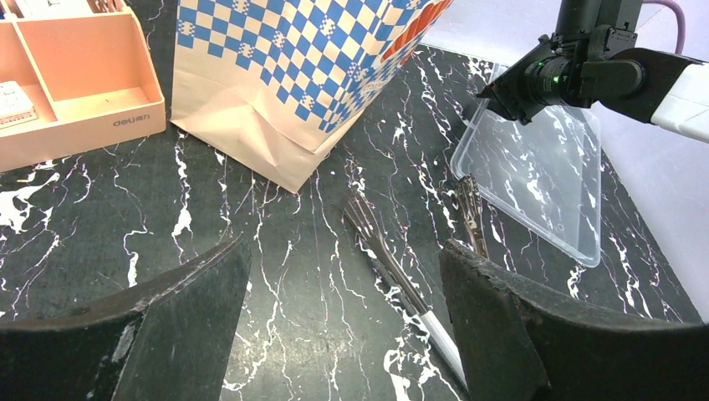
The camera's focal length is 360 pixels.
The orange slotted organiser located at (77,62), left or right of the fingertips, and how much?
Options: right by 24.0 cm | left by 24.0 cm
left by 24.0 cm
Is the gripper lined up with the bag located at (287,63) to within 3 cm?
Options: Yes | No
No
Would the gripper still be short of the orange slotted organiser located at (77,62) after advancing 40 cm in the direction it points?
Options: No | Yes
No
What is the forward (approach-axis) distance from the jaw tips to the bag located at (287,63)?
Options: 36.0 cm | 18.9 cm
18.9 cm
